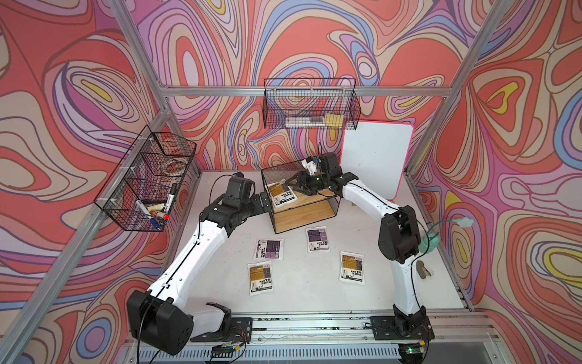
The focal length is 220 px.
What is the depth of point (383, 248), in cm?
59.7
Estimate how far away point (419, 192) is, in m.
1.187
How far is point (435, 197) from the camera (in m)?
1.050
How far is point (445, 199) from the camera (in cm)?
98.2
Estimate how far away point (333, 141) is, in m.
1.134
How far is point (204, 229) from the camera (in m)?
0.500
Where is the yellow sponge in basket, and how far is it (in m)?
(339, 120), 0.926 m
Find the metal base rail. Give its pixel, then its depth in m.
(278, 337), 0.740 m
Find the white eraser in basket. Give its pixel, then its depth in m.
(310, 121), 0.844 m
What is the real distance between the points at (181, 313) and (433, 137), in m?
1.198
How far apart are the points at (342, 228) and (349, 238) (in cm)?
5.5
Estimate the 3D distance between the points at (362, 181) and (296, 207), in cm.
34.5
